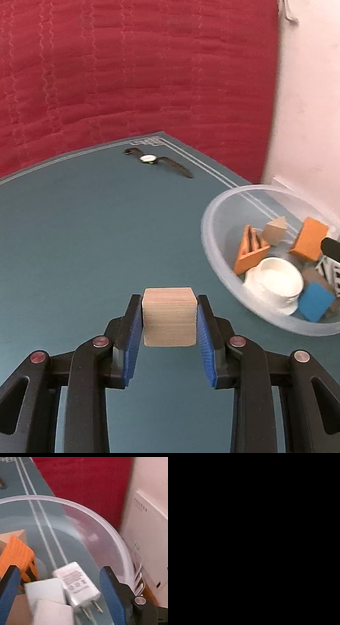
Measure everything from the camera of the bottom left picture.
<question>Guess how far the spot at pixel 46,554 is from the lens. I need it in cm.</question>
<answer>19.3 cm from the camera.</answer>
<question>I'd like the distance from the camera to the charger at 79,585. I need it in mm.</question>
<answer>Roughly 145 mm.</answer>
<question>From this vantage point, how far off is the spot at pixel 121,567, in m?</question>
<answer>Close to 0.158 m.</answer>
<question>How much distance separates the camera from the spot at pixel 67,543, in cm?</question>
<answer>Looks like 21.0 cm.</answer>
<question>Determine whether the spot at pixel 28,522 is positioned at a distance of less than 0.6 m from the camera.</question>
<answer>yes</answer>
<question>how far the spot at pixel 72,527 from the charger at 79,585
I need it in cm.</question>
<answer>9.7 cm</answer>
